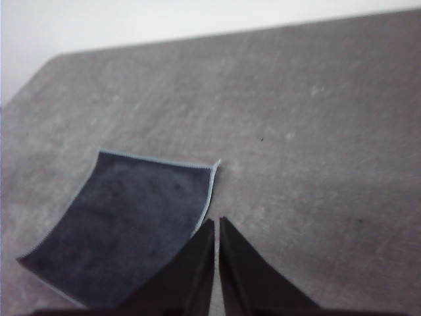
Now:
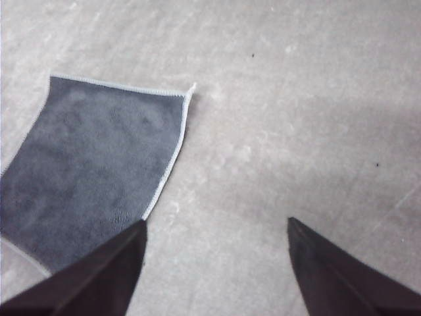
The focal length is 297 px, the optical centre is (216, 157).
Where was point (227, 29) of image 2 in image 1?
[242, 120]
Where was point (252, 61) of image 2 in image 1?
[262, 144]
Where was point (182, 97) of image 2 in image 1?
[210, 169]
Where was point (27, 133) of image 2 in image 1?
[75, 197]
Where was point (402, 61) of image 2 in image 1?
[372, 146]
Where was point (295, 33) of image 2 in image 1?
[293, 125]
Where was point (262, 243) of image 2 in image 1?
hidden
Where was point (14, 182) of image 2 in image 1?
[62, 238]
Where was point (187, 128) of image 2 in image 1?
[213, 193]
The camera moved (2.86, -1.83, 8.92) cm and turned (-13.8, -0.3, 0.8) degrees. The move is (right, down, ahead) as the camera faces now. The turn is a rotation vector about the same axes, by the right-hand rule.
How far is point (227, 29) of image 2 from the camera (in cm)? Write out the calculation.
Match in image 1: (242, 120)
Lens distortion: small
With the camera's turn undone = (242, 120) rotated by (13.8, 0.3, -0.8) degrees = (244, 43)
Parallax in x = 244 - 227 = 17 px
Pixels from centre = 244 - 216 = 28 px
Depth = (focal length × move right - pixels from centre × move ahead) / parallax = (297 × 2.86 - 28 × 8.92) / 17 = (849.42 - 249.76) / 17 = 599.66 / 17 = 35.3 cm
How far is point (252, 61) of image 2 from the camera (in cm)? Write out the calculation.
Match in image 1: (262, 144)
Lens distortion: small
With the camera's turn undone = (262, 144) rotated by (13.8, 0.3, -0.8) degrees = (265, 69)
Parallax in x = 265 - 252 = 13 px
Pixels from centre = 265 - 216 = 49 px
Depth = (focal length × move right - pixels from centre × move ahead) / parallax = (297 × 2.86 - 49 × 8.92) / 13 = (849.42 - 437.08) / 13 = 412.34 / 13 = 31.7 cm
